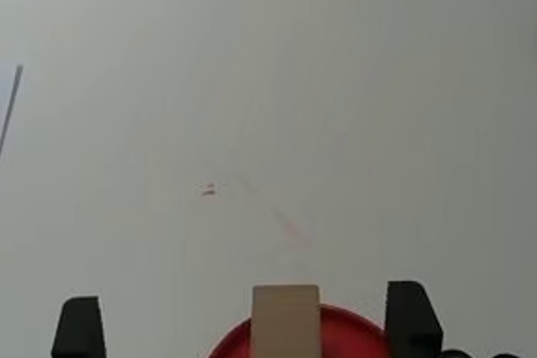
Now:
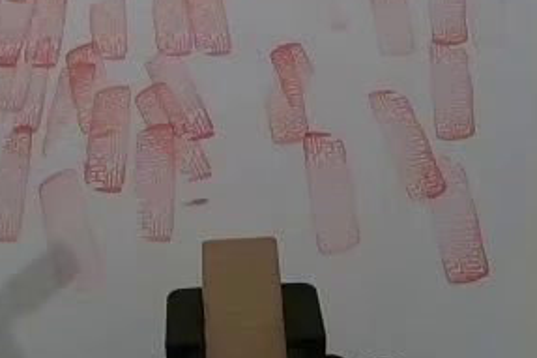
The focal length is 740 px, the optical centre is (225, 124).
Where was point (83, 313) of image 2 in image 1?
out of view
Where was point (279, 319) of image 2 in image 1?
moved
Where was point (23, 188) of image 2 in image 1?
out of view
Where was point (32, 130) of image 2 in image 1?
out of view
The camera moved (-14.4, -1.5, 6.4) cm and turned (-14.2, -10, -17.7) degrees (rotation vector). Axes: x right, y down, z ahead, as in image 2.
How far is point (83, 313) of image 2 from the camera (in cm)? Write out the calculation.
In image 1: out of view, so can't triangulate
Depth by eye ~ 22.2 cm
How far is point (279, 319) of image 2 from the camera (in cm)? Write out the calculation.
In image 1: it moved, so can't triangulate
Depth by eye ~ 16.1 cm
